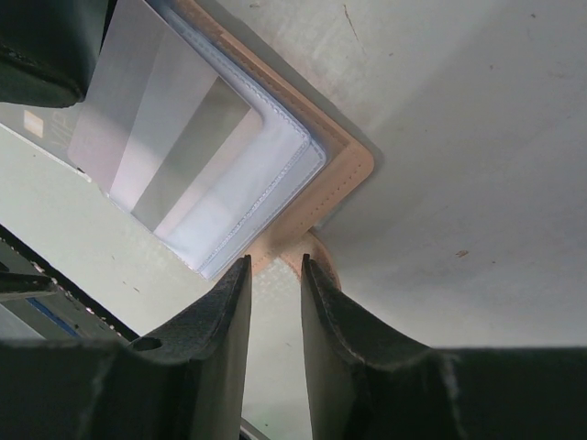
Measured from the camera, the spot at pixel x=553, y=17 is 83 millimetres away.
Of the spot at pixel x=281, y=269 and the spot at pixel x=295, y=363, the lower depth value goes to the spot at pixel x=281, y=269.
Comparing how far the spot at pixel x=360, y=116 and the spot at pixel x=68, y=311 are from the camera, the nearer is the spot at pixel x=360, y=116.
The actual distance between the spot at pixel x=295, y=363 and the spot at pixel x=68, y=311 is close to 195 millimetres.
